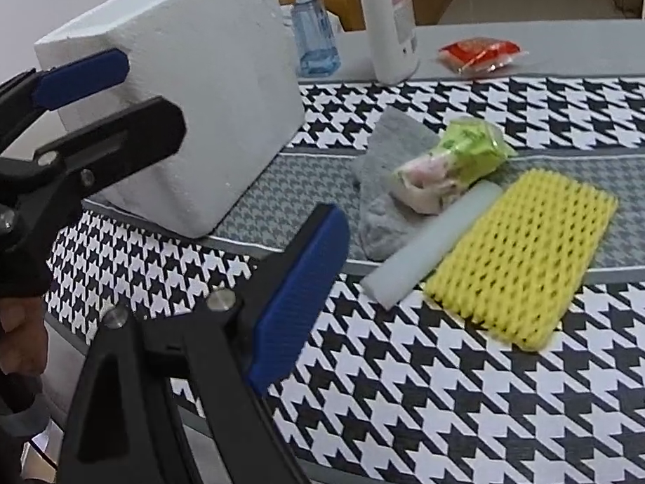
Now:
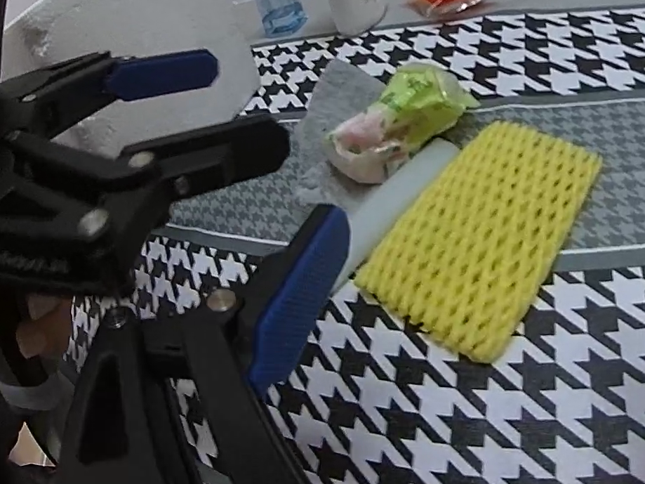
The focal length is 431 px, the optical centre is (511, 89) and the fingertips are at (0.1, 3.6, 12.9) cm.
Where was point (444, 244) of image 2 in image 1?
[498, 261]
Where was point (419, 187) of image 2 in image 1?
[473, 217]
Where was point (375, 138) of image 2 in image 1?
[437, 177]
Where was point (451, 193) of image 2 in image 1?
[502, 222]
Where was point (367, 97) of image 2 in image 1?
[419, 142]
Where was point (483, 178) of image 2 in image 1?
[527, 212]
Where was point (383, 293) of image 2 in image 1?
[451, 298]
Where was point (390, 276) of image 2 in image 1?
[456, 285]
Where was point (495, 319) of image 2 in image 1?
[543, 317]
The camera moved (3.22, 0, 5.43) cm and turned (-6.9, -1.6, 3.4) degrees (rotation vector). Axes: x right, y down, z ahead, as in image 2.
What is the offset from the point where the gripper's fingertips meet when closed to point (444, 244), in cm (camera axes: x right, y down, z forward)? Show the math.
Same point in image 1: (498, 261)
Lens distortion: small
Without the rotation = (498, 261) rotated by (6.9, 1.6, -3.4) degrees = (519, 203)
Disparity in x = 519 - 444 = 75 px
Pixels from centre = 519 - 511 = 8 px
Depth = (focal length × move right - pixels from centre × move ahead) / disparity = (431 × 3.22 - 8 × 5.43) / 75 = (1387.82 - 43.44) / 75 = 1344.38 / 75 = 17.9 cm
Right of the camera ≈ -3.0 cm
Down from the camera ≈ 6.9 cm
From the fingertips = (right, down, depth) - fingertips = (-3.0, 6.9, 17.9) - (0.1, 3.6, 12.9) = (-3.1, 3.3, 5.0) cm
If I closed now, would that point be between the fingertips? no
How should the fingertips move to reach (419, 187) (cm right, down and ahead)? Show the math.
Same point in image 1: (473, 217)
Lens distortion: small
Without the rotation = (473, 217) rotated by (6.9, 1.6, -3.4) degrees = (492, 164)
Disparity in x = 492 - 419 = 73 px
Pixels from centre = 492 - 511 = -19 px
Depth = (focal length × move right - pixels from centre × move ahead) / disparity = (431 × 3.22 - (-19) × 5.43) / 73 = (1387.82 - (-103.17)) / 73 = 1490.99 / 73 = 20.4 cm
Right of the camera ≈ -4.5 cm
Down from the camera ≈ 4.8 cm
From the fingertips = (right, down, depth) - fingertips = (-4.5, 4.8, 20.4) - (0.1, 3.6, 12.9) = (-4.6, 1.2, 7.5) cm
If I closed now, would that point be between the fingertips? no
